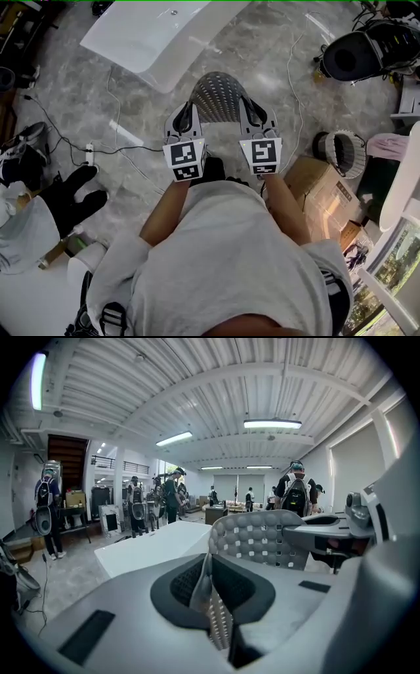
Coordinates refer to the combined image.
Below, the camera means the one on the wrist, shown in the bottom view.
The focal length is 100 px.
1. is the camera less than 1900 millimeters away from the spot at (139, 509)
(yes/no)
no
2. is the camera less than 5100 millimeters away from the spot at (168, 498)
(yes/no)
yes
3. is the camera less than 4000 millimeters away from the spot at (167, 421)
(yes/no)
yes
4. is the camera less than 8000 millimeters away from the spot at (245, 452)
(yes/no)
yes
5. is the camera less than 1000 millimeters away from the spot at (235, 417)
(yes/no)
no
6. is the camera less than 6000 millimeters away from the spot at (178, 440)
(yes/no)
yes
